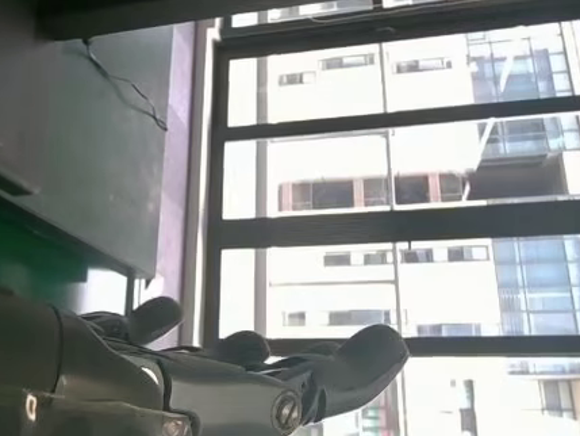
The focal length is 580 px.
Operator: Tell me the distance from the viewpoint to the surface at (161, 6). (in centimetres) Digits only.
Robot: 44
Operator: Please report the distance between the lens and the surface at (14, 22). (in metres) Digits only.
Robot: 0.43
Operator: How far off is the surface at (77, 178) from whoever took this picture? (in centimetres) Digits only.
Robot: 56
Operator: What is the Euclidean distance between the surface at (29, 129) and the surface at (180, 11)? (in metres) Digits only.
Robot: 0.15
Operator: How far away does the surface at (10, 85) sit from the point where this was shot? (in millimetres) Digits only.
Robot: 429
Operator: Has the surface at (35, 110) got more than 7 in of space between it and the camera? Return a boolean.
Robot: true
